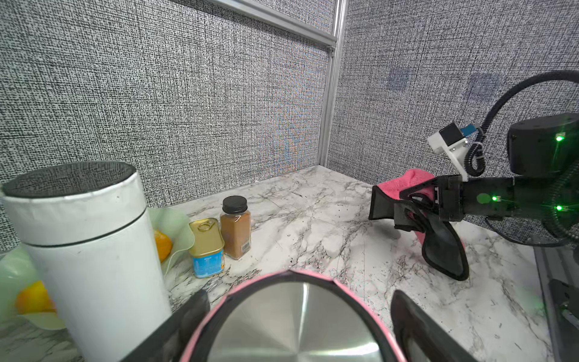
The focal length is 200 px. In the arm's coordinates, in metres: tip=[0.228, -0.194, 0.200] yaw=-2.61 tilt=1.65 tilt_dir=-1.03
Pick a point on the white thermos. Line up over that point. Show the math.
White thermos: at (88, 251)
Spot straight below the gripper: below the picture
Gap right in the picture ≈ -0.130 m
Gap up in the picture ≈ 0.033 m
Picture right, in the arm's axes = (cos(yaw), sin(yaw)) = (cos(-2.61), sin(-2.61)) = (-0.862, -0.507)
Picture up, in the arm's axes = (-sin(yaw), cos(yaw)) = (0.507, -0.862)
Move = gap right × picture right + gap up × picture up = -0.130 × (-0.862, -0.507) + 0.033 × (0.507, -0.862) = (0.129, 0.037) m
Goal = tip + move = (0.228, -0.194) + (0.129, 0.037) = (0.357, -0.157) m
Length of the move = √(0.129² + 0.037²) = 0.134 m
Lined up before moving (within 0.02 m)? 0.134 ≥ 0.02, so no
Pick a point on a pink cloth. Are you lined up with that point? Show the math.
Pink cloth: at (398, 185)
Spot straight below the gripper: below the picture
Gap right in the picture ≈ 0.212 m
Gap up in the picture ≈ 0.309 m
Picture right, in the arm's axes = (cos(yaw), sin(yaw)) = (cos(-2.61), sin(-2.61)) = (-0.862, -0.507)
Picture up, in the arm's axes = (-sin(yaw), cos(yaw)) = (0.507, -0.862)
Move = gap right × picture right + gap up × picture up = 0.212 × (-0.862, -0.507) + 0.309 × (0.507, -0.862) = (-0.026, -0.374) m
Goal = tip + move = (0.228, -0.194) + (-0.026, -0.374) = (0.202, -0.568) m
Length of the move = √((-0.026)² + (-0.374)²) = 0.375 m
Lined up (within 0.02 m)? 0.375 ≥ 0.02, so no
